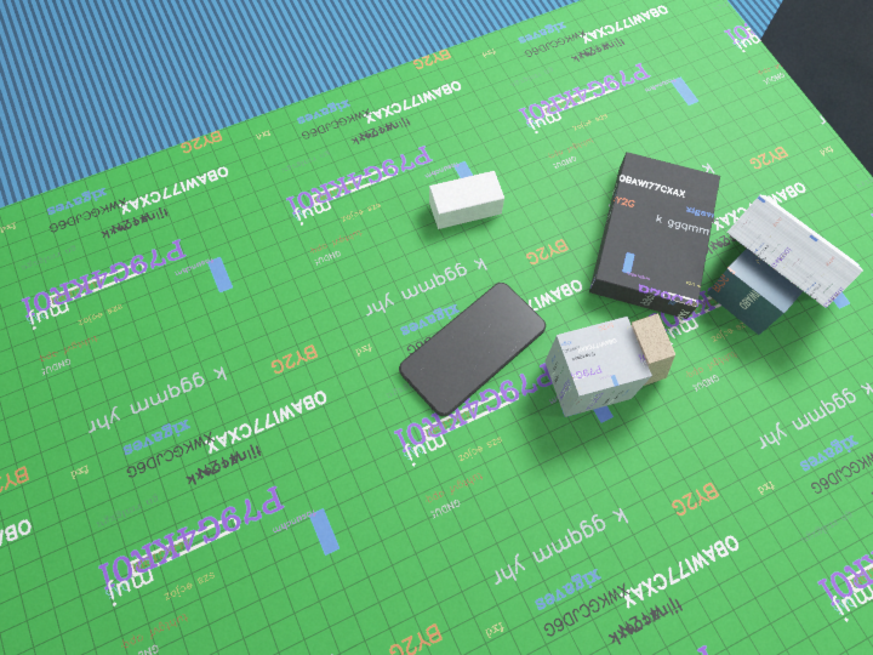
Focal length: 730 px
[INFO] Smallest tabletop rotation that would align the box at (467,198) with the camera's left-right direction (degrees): 16
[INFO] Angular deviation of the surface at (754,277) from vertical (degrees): 90
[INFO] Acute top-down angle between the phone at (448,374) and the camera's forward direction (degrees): 45
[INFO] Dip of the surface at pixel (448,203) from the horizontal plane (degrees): 0
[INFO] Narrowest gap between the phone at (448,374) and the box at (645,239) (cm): 6
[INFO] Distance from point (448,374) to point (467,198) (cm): 19
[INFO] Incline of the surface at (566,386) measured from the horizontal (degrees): 90
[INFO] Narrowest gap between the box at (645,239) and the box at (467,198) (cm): 11
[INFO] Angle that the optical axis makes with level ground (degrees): 68
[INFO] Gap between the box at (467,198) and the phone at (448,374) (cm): 8
